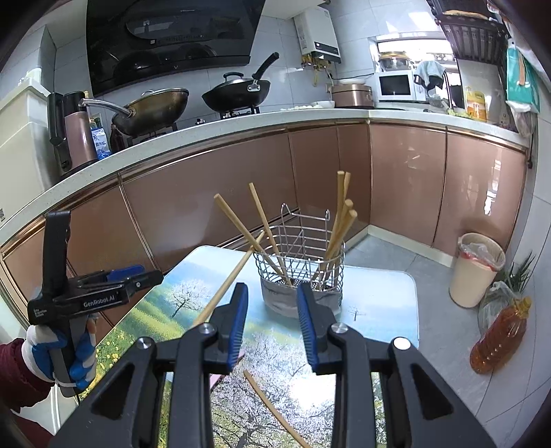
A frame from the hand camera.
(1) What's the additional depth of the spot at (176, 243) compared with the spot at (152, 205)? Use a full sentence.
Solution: From the camera, the spot at (176, 243) is more distant than the spot at (152, 205) by 0.077 metres.
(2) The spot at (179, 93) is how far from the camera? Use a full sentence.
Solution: Measured from the camera, the spot at (179, 93) is 0.579 metres away.
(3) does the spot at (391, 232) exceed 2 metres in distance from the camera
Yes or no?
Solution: No
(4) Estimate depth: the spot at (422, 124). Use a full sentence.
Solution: The depth of the spot at (422, 124) is 0.719 metres.
